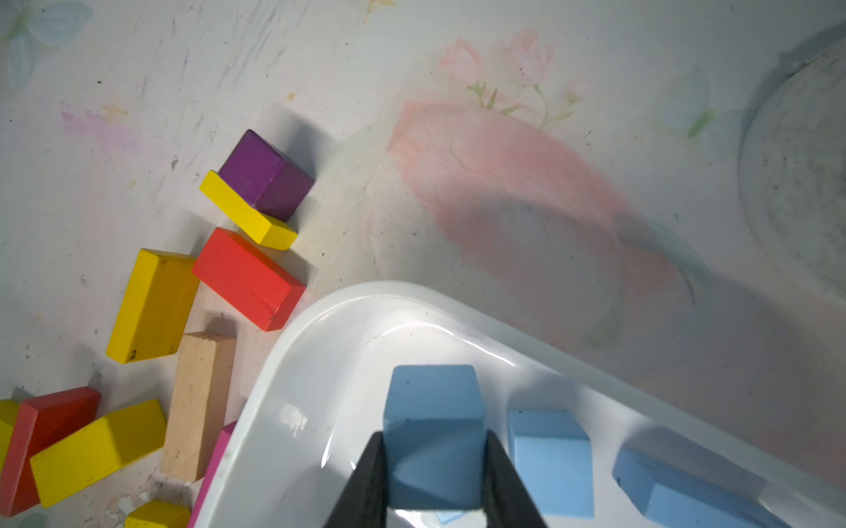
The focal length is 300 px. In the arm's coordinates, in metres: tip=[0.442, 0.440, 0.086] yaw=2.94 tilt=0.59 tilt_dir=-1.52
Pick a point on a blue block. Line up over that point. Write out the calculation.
Blue block: pixel (433, 433)
Going straight down, the gripper lands at: (429, 443)
Offset right in the image ≈ 0.003 m
Offset up in the image ≈ 0.007 m
Image right, in the arm's axes = (cos(yaw), sin(yaw)) = (cos(2.94), sin(2.94)) = (-0.980, 0.200)
Image up, in the arm's axes = (-sin(yaw), cos(yaw)) = (-0.200, -0.980)
Move = offset right × image right + offset up × image up = 0.003 × (-0.980, 0.200) + 0.007 × (-0.200, -0.980) = (-0.004, -0.006) m
Target = tip + move = (0.442, 0.440) + (-0.004, -0.006) = (0.438, 0.434) m
Distance to move = √((-0.004)² + (-0.006)²) = 0.007 m
Lined up to begin with (within 0.02 m)? 0.007 < 0.02, so yes
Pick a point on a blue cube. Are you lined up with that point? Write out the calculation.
Blue cube: pixel (547, 438)
Going straight down, the gripper lands at: (429, 443)
Offset right in the image ≈ 0.043 m
Offset up in the image ≈ -0.010 m
Image right, in the arm's axes = (cos(yaw), sin(yaw)) = (cos(2.94), sin(2.94)) = (-0.980, 0.200)
Image up, in the arm's axes = (-sin(yaw), cos(yaw)) = (-0.200, -0.980)
Move = offset right × image right + offset up × image up = 0.043 × (-0.980, 0.200) + (-0.010) × (-0.200, -0.980) = (-0.040, 0.018) m
Target = tip + move = (0.442, 0.440) + (-0.040, 0.018) = (0.402, 0.458) m
Distance to move = √((-0.040)² + 0.018²) = 0.044 m
Lined up (within 0.02 m)? 0.044 ≥ 0.02, so no
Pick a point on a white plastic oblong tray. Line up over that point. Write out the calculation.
White plastic oblong tray: pixel (313, 419)
Going straight down, the gripper lands at: (429, 443)
Offset right in the image ≈ -0.070 m
Offset up in the image ≈ -0.013 m (measured parallel to the ground, though from here the point appears above the landing spot)
Image right, in the arm's axes = (cos(yaw), sin(yaw)) = (cos(2.94), sin(2.94)) = (-0.980, 0.200)
Image up, in the arm's axes = (-sin(yaw), cos(yaw)) = (-0.200, -0.980)
Move = offset right × image right + offset up × image up = -0.070 × (-0.980, 0.200) + (-0.013) × (-0.200, -0.980) = (0.071, -0.001) m
Target = tip + move = (0.442, 0.440) + (0.071, -0.001) = (0.513, 0.439) m
Distance to move = √(0.071² + (-0.001)²) = 0.071 m
Lined up to begin with (within 0.02 m)? 0.071 ≥ 0.02, so no
